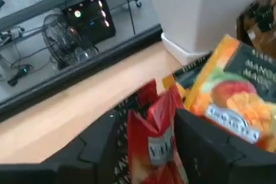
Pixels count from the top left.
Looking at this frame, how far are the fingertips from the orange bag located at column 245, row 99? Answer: 0.074 metres from the fingertips.
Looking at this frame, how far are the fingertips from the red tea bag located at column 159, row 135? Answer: 0.015 metres from the fingertips.
